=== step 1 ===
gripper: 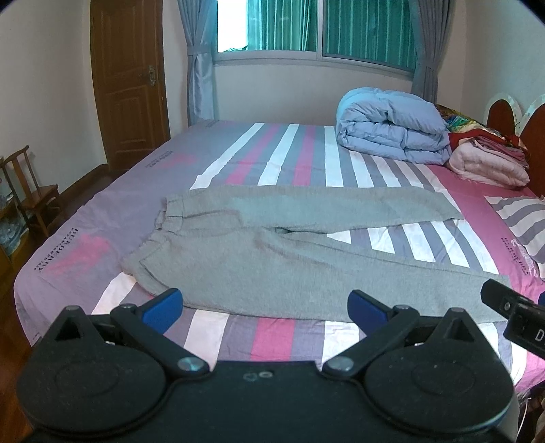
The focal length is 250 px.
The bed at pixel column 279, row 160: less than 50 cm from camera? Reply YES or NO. NO.
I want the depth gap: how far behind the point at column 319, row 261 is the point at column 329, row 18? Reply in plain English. Depth difference is 107.8 cm.
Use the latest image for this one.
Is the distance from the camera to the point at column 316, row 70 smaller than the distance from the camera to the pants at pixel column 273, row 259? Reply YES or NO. NO.
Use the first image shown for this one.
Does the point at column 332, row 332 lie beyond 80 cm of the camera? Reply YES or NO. NO.
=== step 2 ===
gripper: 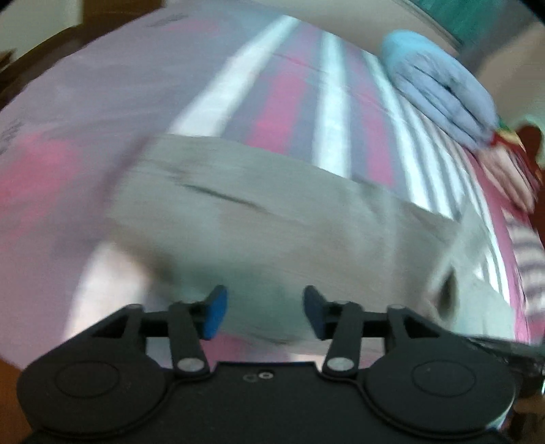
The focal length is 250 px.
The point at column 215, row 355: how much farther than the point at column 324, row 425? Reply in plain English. About 15.1 cm further away.
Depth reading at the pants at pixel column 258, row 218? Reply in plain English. Roughly 25.4 cm.
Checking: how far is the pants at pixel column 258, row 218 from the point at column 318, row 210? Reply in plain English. Best guess: 7.8 cm.
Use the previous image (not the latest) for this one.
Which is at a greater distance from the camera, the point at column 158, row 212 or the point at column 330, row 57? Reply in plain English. Farther: the point at column 330, row 57
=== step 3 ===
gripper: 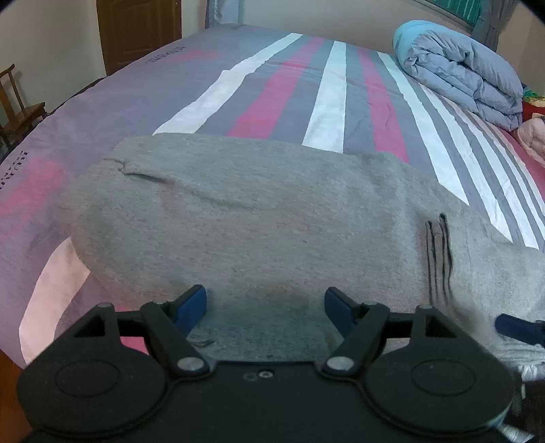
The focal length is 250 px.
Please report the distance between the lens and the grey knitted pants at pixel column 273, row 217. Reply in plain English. It's about 21.0 cm away.
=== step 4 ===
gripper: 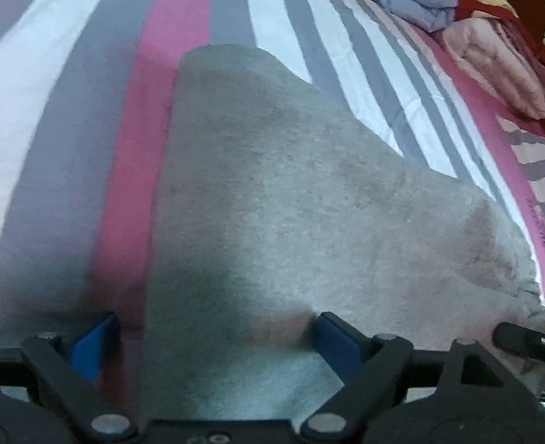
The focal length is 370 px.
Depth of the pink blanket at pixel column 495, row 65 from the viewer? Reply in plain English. Roughly 88.3 cm from the viewpoint.
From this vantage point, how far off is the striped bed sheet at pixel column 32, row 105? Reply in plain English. Looks like 16.3 cm.
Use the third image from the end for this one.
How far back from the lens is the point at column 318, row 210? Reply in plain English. The depth is 29.0 cm.
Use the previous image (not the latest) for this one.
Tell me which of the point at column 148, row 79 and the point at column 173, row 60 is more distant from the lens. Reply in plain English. The point at column 173, row 60 is farther.
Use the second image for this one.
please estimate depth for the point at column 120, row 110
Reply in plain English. Roughly 28.3 cm from the viewpoint.
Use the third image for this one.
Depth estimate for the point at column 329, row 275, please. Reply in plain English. That's 18.7 cm.
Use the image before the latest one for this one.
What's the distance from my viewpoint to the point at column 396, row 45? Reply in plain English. Maybe 77.1 cm.
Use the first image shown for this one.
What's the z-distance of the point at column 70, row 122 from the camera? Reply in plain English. Roughly 171.5 cm from the viewpoint.
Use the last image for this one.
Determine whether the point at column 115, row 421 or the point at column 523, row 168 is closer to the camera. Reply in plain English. The point at column 115, row 421, it seems.
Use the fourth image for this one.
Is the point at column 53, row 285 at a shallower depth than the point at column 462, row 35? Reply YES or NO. YES.
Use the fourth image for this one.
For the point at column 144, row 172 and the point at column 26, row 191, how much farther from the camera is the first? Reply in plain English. I'd say 4.6 cm.
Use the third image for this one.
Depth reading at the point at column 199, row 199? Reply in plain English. That's 21.3 cm.
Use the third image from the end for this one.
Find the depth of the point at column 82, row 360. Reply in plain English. 5.0 cm from the camera.
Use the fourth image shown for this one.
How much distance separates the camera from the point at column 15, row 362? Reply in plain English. Roughly 7.3 cm from the viewpoint.
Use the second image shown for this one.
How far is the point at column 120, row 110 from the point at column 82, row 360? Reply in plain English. About 34.3 cm.
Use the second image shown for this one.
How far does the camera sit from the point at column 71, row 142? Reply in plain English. Approximately 23.2 cm.
